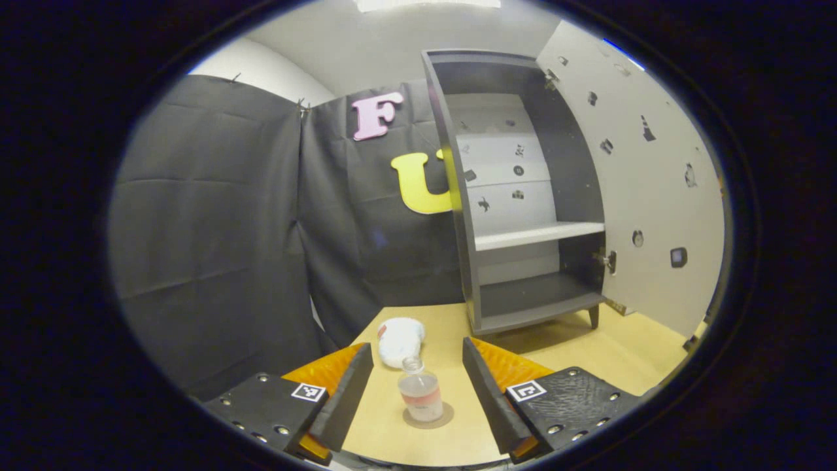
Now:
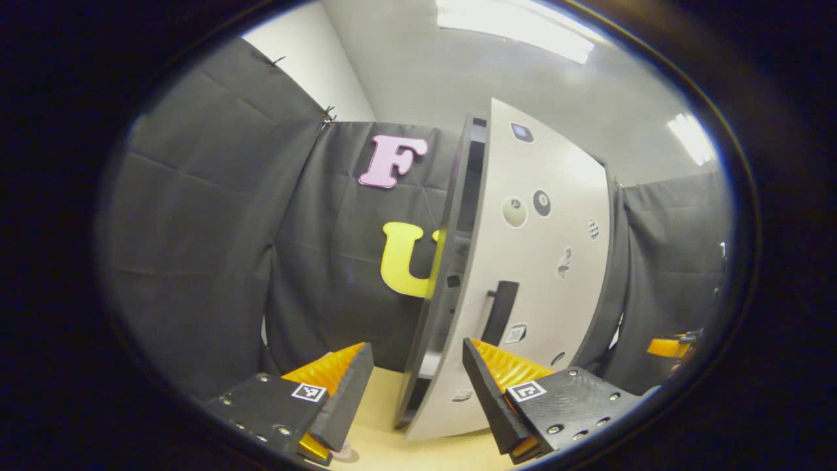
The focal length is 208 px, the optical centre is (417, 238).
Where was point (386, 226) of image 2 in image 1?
[393, 162]
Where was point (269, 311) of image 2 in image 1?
[311, 281]
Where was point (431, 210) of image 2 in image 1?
[427, 138]
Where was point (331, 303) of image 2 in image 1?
[369, 250]
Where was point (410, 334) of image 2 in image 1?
[455, 255]
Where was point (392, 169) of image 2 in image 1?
[380, 121]
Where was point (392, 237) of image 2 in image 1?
[402, 169]
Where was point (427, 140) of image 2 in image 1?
[399, 92]
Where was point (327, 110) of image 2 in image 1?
[299, 102]
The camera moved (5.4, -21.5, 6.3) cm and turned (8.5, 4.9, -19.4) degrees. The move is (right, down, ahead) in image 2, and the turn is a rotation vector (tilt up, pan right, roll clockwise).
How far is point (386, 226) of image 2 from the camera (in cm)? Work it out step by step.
Same point in image 1: (393, 162)
Lens distortion: too large to triangulate
Depth ≈ 84.9 cm
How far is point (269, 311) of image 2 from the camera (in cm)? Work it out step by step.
Same point in image 1: (311, 281)
Lens distortion: too large to triangulate
Depth ≈ 76.4 cm
